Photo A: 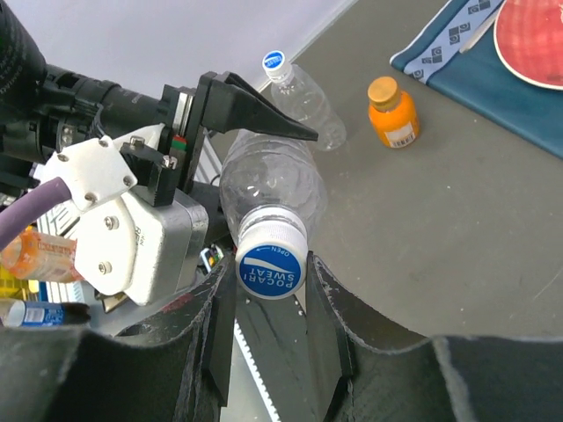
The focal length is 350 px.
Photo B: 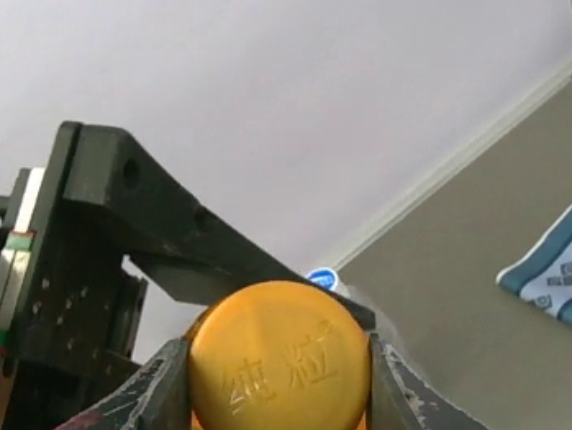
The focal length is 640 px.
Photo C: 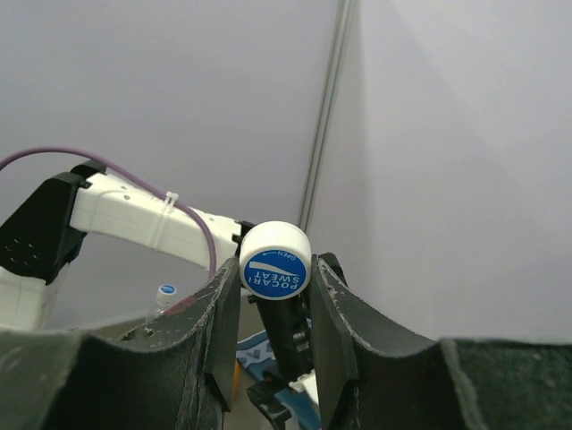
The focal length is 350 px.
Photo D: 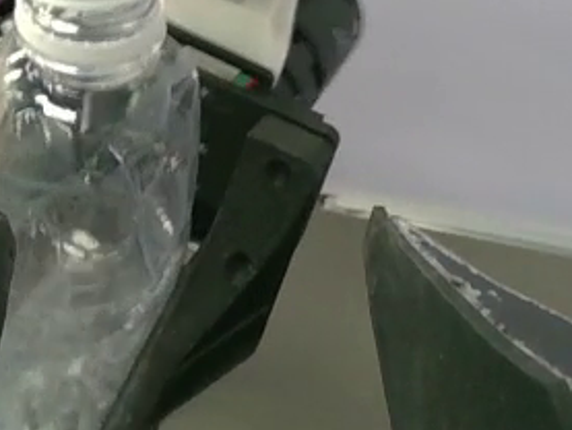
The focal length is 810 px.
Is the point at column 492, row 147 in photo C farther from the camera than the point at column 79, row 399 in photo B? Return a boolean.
true

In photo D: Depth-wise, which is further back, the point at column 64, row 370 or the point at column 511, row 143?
the point at column 511, row 143

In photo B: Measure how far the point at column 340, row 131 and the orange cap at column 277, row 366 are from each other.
0.703 meters

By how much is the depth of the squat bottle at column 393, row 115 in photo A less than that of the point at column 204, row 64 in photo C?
0.295 meters

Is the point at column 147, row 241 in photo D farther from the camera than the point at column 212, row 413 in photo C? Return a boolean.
true

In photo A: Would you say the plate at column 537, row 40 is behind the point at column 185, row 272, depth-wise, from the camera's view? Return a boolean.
true

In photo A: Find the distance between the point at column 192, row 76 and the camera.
0.710 meters

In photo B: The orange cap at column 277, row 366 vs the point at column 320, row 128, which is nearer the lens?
the orange cap at column 277, row 366

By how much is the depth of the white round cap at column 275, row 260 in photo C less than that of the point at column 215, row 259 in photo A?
0.523 meters

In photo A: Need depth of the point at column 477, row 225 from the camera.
0.462 meters

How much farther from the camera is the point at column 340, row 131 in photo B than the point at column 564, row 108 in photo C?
0.248 meters

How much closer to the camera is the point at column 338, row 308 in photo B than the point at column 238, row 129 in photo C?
0.739 meters

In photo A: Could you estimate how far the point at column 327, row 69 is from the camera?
0.652 meters

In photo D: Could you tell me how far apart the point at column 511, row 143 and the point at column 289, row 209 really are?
0.663 meters

